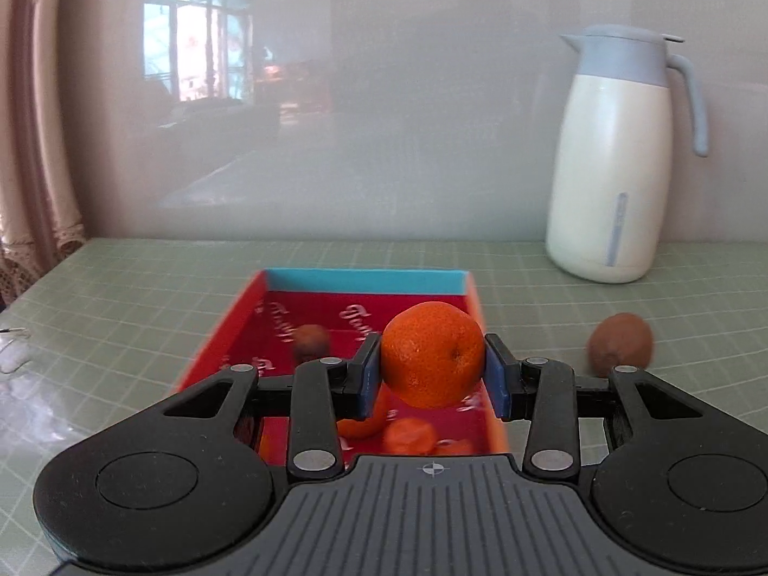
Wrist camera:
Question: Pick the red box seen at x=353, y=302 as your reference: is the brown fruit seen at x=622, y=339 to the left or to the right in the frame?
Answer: right

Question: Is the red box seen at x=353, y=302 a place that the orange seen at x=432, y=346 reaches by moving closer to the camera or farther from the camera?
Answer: farther

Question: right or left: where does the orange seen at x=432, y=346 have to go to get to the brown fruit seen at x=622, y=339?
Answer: right

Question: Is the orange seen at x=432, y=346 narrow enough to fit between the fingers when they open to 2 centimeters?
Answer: no

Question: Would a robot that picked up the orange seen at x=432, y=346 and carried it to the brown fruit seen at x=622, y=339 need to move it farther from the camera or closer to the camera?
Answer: farther

